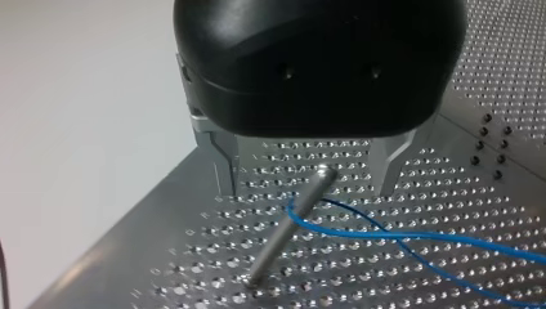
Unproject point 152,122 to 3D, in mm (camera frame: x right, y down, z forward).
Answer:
(-118, -41, 371)

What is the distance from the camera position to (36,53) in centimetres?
37.7

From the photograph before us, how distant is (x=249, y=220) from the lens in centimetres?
34.2

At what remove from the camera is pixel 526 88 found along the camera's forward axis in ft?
1.949

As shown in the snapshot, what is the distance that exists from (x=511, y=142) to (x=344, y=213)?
0.935 feet

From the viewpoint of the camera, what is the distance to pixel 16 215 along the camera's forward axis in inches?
11.46

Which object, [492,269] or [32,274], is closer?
[32,274]

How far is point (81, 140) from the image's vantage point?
0.340 meters

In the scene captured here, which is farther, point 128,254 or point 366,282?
point 366,282

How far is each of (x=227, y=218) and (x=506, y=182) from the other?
0.339 meters

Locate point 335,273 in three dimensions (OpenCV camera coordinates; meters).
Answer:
(0.050, 0.092, 0.337)

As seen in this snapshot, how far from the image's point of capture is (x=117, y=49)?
41.0cm

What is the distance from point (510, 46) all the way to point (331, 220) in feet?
1.656

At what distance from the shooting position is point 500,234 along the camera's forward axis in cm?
41.4

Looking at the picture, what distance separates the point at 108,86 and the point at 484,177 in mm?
422

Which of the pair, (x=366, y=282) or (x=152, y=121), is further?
(x=152, y=121)

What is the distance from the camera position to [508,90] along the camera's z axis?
57.5cm

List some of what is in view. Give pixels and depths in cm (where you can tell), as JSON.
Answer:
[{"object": "thin upright metal post", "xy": [283, 227], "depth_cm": 23.8}, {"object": "blue cable", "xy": [398, 236]}]
